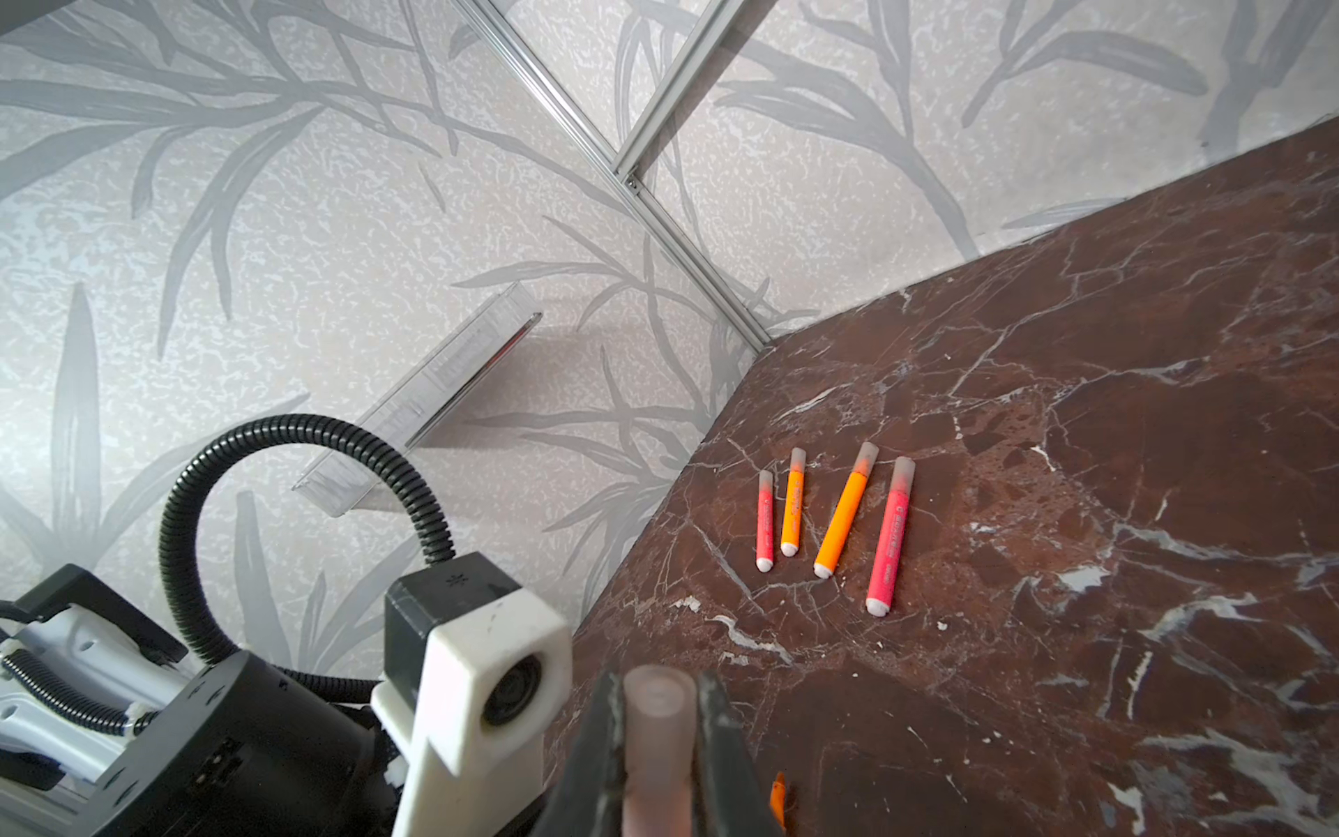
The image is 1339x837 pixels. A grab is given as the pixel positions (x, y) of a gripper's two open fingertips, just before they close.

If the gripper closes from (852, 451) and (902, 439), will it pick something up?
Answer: No

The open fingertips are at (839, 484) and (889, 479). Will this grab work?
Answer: Yes

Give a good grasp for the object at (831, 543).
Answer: [[833, 504], [882, 496]]

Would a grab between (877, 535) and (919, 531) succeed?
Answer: Yes

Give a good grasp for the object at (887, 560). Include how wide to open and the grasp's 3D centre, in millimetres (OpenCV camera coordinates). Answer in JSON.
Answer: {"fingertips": [[870, 548], [925, 525]], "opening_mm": 45, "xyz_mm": [190, 84, 366]}

